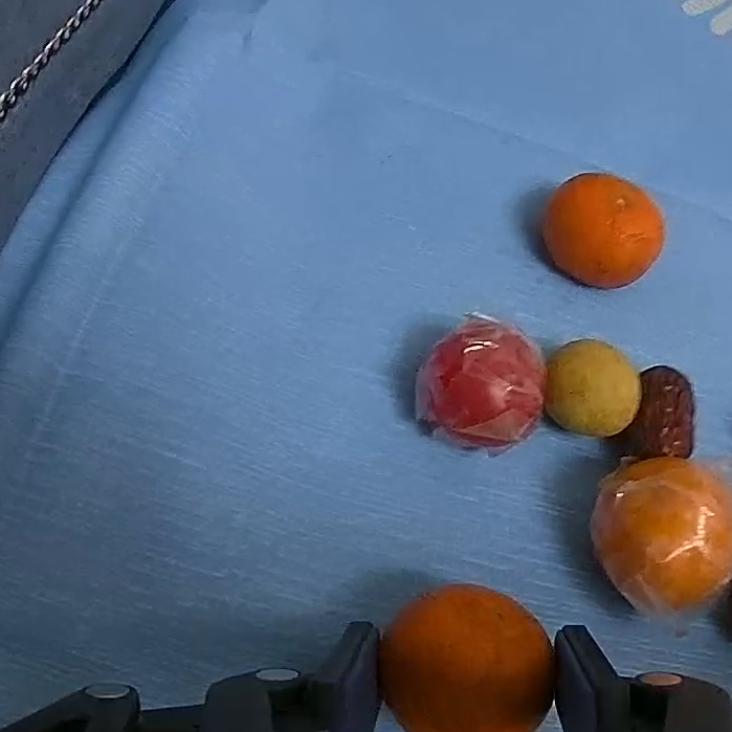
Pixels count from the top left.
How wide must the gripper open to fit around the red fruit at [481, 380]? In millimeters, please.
I'd put it at 32 millimeters.

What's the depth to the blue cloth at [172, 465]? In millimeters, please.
I'd estimate 181 millimeters.

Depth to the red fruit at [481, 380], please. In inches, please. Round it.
I'd estimate 7 inches.

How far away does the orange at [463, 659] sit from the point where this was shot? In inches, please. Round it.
That's 5 inches.

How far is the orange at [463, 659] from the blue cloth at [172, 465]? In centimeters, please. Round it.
About 9 centimeters, straight-line.

